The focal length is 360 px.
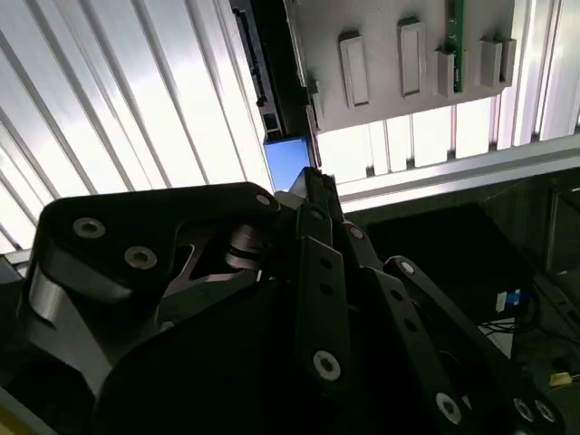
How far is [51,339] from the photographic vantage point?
0.265 feet

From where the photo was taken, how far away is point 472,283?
1023mm

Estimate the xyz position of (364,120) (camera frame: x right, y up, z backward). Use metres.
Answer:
(0.067, 0.085, -0.319)

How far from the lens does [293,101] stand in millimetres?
165

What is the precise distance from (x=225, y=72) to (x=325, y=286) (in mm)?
266

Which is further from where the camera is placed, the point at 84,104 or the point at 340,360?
the point at 84,104

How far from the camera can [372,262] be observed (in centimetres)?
11.4

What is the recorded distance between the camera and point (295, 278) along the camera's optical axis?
86 millimetres

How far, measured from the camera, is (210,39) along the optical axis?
0.952 feet

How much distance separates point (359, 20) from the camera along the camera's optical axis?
27.6cm

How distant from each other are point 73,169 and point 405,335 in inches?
14.53

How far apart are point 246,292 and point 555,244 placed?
1.49 metres

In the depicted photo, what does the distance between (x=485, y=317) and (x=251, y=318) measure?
1236 millimetres

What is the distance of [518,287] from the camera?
3.394 ft

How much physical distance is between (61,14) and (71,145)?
112mm

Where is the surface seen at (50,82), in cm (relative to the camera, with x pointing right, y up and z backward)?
(-20.7, 11.5, -30.7)

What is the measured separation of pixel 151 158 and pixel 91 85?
7.9 cm

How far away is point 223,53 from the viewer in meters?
0.30

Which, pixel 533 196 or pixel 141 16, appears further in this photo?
pixel 533 196

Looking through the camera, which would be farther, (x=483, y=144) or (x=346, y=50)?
(x=483, y=144)

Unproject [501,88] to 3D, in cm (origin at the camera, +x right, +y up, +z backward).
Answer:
(18.3, 11.0, -30.6)

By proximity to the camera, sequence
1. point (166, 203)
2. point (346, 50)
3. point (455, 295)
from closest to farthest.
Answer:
point (166, 203), point (346, 50), point (455, 295)

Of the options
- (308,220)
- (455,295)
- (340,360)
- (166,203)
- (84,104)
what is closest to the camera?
(340,360)
